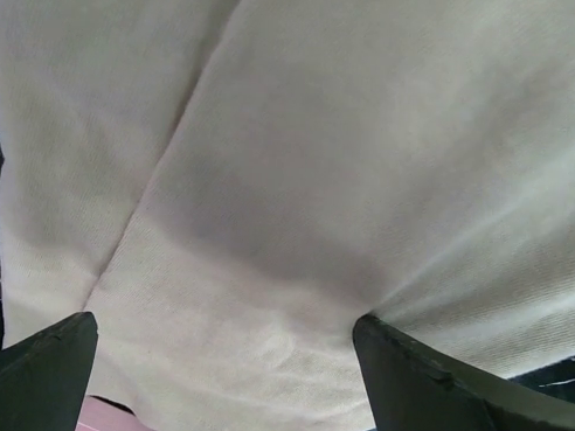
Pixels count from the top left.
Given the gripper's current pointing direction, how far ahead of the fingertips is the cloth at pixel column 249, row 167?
Roughly 1.1 cm.
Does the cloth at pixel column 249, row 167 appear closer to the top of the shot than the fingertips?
Yes.
